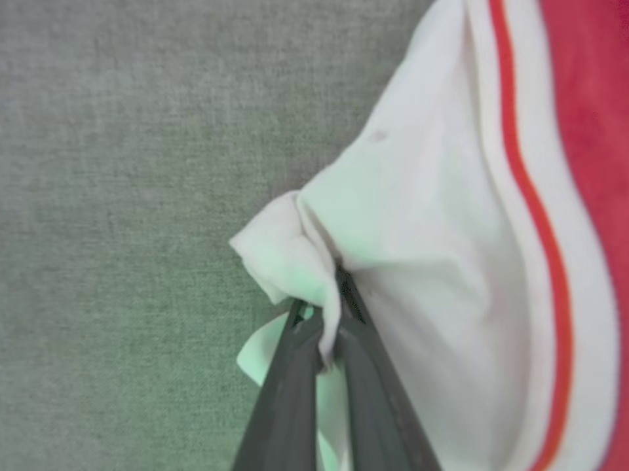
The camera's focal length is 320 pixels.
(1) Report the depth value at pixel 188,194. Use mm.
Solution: 102 mm
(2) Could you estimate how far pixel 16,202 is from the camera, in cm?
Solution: 10.7 cm
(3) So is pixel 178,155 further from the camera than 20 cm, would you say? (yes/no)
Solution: no
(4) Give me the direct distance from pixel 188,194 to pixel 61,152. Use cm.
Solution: 4.4 cm
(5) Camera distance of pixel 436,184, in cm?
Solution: 9.4 cm
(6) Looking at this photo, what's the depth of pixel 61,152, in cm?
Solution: 10.4 cm
